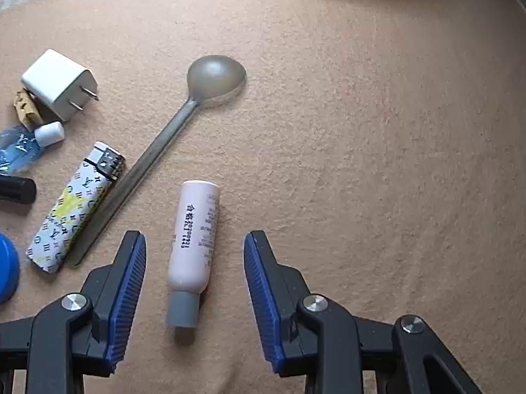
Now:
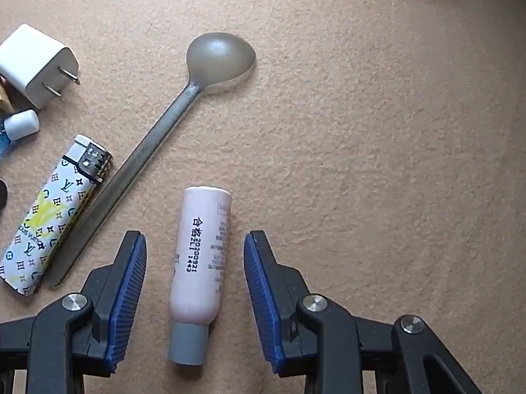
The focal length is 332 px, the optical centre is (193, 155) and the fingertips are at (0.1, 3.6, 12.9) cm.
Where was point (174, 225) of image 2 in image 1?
[174, 214]
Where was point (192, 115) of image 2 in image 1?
[191, 125]
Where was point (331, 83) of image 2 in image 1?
[312, 95]
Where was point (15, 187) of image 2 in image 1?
[43, 185]
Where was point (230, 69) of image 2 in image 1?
[223, 86]
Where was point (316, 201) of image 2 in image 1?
[294, 195]
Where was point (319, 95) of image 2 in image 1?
[300, 105]
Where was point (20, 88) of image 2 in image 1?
[48, 103]
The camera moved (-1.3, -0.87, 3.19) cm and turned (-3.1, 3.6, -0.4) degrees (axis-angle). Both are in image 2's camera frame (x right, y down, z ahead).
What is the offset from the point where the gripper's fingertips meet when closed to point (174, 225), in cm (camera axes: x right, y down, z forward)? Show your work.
Same point in image 1: (174, 214)
Lens distortion: small
Corrected for the turn = (174, 214) rotated by (3.1, -3.6, 0.4) degrees = (153, 196)
Parallax in y = 196 - 225 = -29 px
Pixels from centre = 196 - 155 = 41 px
Depth = (focal length * move down - pixels from centre * move ahead) / parallax = (332 * (-0.87) - 41 * 3.19) / (-29) = (-288.84 - 130.79) / (-29) = -419.63 / (-29) = 14.5 cm
Right of the camera = (x - centre x) * depth / focal length = (174 - 193) * 14.5 / 332 = -0.8 cm
Down from the camera = (y - centre y) * depth / focal length = (225 - 155) * 14.5 / 332 = 3.1 cm
From the fingertips = (right, down, depth) - fingertips = (-0.8, 3.1, 14.5) - (0.1, 3.6, 12.9) = (-0.9, -0.5, 1.6) cm
Between the fingers? no
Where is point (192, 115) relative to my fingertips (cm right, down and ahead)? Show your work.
Same point in image 1: (191, 125)
Lens distortion: small
Corrected for the turn = (191, 125) rotated by (3.1, -3.6, 0.4) degrees = (170, 107)
Parallax in x = 170 - 192 = -22 px
Pixels from centre = 170 - 193 = -23 px
Depth = (focal length * move right - pixels from centre * move ahead) / parallax = (332 * (-1.3) - (-23) * 3.19) / (-22) = (-431.6 - (-73.37)) / (-22) = -358.23 / (-22) = 16.3 cm
Right of the camera = (x - centre x) * depth / focal length = (192 - 193) * 16.3 / 332 = 0.0 cm
Down from the camera = (y - centre y) * depth / focal length = (115 - 155) * 16.3 / 332 = -2.0 cm
From the fingertips = (right, down, depth) - fingertips = (0.0, -2.0, 16.3) - (0.1, 3.6, 12.9) = (-0.1, -5.6, 3.4) cm
Between the fingers? no
